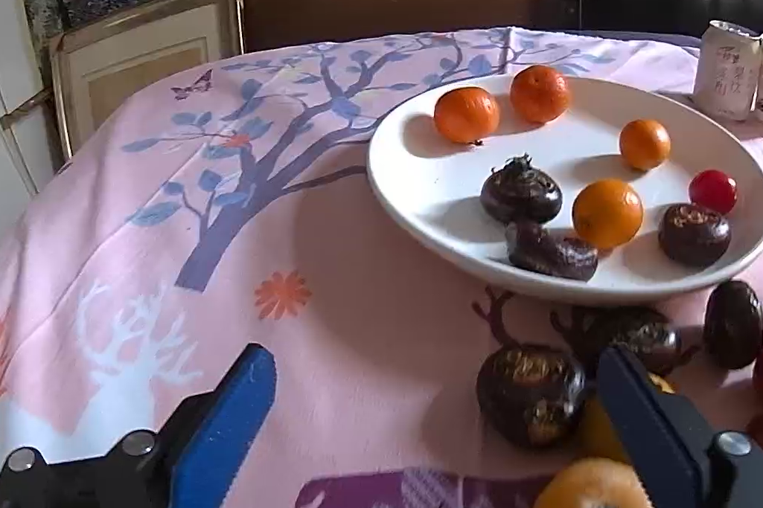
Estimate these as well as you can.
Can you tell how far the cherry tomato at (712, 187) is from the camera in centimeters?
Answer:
23.6 centimeters
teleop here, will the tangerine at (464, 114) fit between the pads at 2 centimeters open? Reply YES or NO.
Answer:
NO
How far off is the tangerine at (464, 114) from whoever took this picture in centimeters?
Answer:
30.0 centimeters
